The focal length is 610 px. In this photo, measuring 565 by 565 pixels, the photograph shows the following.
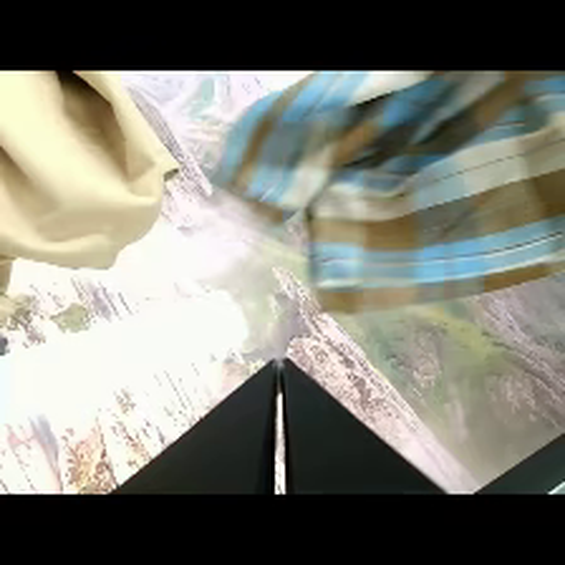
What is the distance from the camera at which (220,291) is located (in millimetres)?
618

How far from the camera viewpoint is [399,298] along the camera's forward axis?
2.274ft

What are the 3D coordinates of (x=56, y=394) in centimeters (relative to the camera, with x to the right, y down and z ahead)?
(-17.4, 8.6, 50.9)

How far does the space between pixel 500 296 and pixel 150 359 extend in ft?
1.478

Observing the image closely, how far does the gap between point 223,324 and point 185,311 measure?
0.128ft

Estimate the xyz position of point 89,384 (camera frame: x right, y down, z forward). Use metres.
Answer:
(-0.150, 0.080, 0.522)

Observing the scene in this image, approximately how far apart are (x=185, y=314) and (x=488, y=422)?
1.130 feet

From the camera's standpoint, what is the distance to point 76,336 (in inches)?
21.36

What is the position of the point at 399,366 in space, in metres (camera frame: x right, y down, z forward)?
(0.145, 0.080, 0.646)

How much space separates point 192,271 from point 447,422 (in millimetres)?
308

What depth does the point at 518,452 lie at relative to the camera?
0.645m

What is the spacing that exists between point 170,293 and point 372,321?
223 mm

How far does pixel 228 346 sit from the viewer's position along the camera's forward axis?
1.923 feet

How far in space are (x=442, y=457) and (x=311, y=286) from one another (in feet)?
0.726

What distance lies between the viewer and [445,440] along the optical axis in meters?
0.620

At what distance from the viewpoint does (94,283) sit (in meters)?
0.574

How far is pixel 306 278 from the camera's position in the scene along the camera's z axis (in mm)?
664

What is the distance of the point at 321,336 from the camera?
630 millimetres
